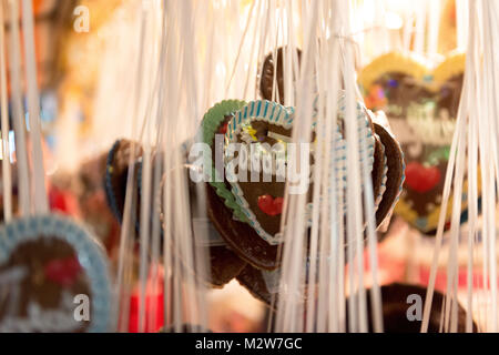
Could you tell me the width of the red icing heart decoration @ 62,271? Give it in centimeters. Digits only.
2.3

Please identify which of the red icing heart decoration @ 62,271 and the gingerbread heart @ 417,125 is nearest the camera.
red icing heart decoration

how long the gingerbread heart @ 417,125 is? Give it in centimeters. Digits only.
18.5

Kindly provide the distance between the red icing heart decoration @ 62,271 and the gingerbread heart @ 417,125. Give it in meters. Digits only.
0.466

